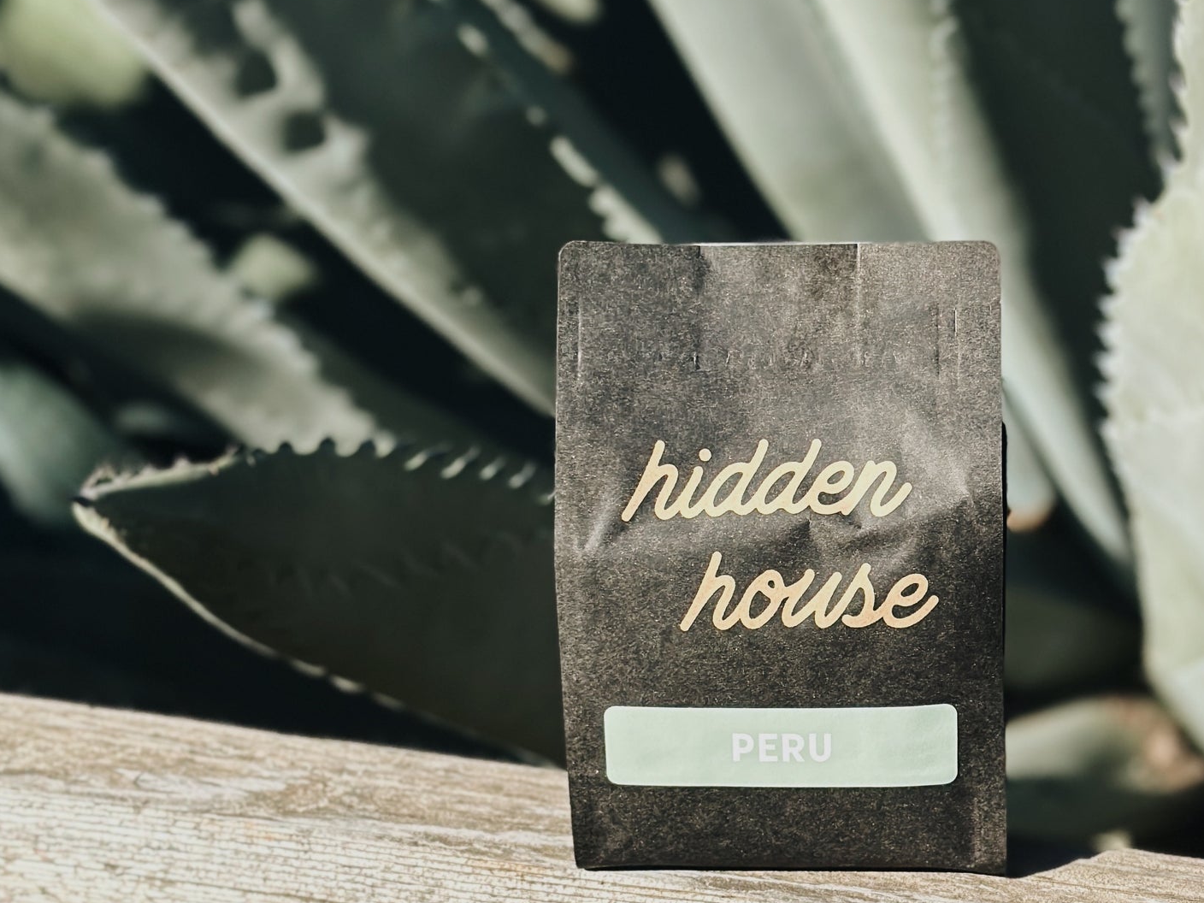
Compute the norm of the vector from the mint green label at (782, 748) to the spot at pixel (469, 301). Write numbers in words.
four hundred sixty-seven millimetres
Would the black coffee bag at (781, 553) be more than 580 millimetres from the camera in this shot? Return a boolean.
true
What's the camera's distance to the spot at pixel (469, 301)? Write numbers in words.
one thousand two hundred thirty-four millimetres
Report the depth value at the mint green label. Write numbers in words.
eight hundred thirty millimetres
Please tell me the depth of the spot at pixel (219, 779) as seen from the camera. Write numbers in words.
eight hundred ninety-four millimetres
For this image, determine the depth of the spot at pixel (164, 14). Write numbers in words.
one thousand one hundred twenty-seven millimetres
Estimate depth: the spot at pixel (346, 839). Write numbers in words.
eight hundred sixty-three millimetres
